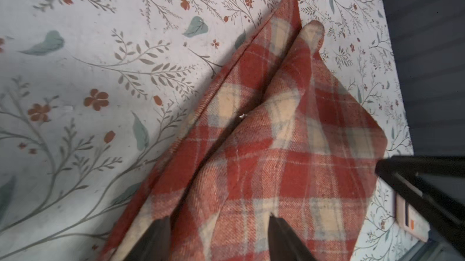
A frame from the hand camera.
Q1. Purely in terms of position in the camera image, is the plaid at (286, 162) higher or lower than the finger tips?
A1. Higher

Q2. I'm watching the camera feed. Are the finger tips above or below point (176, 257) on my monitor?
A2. Above

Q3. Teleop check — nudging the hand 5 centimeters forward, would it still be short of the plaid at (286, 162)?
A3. Yep

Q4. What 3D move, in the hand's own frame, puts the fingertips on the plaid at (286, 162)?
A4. 7.6 centimeters to the right; 5.1 centimeters down; 10.8 centimeters forward

